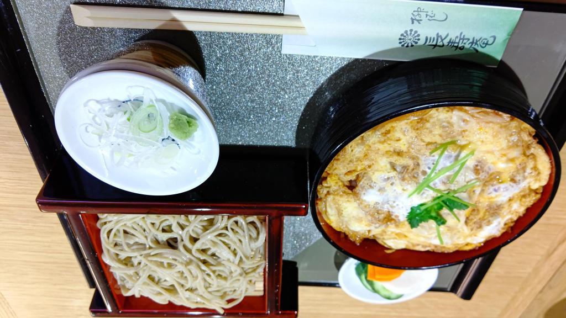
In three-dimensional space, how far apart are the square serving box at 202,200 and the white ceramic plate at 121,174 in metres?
Around 0.057 m, point to point.
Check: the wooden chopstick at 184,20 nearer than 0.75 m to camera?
yes
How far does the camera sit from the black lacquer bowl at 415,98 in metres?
Roughly 0.335 m from the viewpoint.
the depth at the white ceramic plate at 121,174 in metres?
0.352 m.
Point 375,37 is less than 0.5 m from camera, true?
yes
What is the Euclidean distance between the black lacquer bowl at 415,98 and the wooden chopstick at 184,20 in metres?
Looks like 0.160 m.
